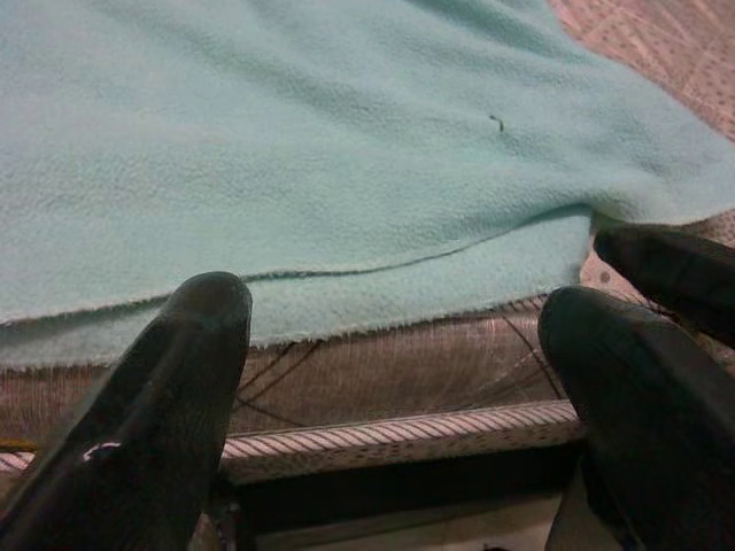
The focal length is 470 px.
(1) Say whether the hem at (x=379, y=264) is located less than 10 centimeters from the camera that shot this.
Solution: no
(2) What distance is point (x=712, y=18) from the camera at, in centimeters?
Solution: 53.8 centimeters
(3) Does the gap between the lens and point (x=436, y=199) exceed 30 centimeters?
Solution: no
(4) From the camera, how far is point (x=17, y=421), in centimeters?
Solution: 16.3 centimeters
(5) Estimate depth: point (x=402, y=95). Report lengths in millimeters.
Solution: 267 millimeters
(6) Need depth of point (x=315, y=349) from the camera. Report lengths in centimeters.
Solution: 18.1 centimeters
